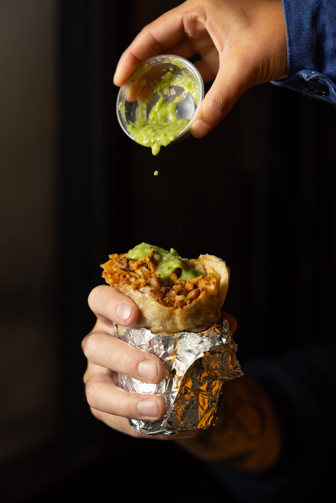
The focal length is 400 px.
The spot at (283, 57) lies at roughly 23.3 centimetres from the camera.
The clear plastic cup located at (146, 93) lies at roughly 27.0 centimetres from the camera.
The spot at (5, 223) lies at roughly 28.2 centimetres from the camera.
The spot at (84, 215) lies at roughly 32.8 centimetres from the camera.
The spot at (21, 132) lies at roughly 28.6 centimetres from the camera.
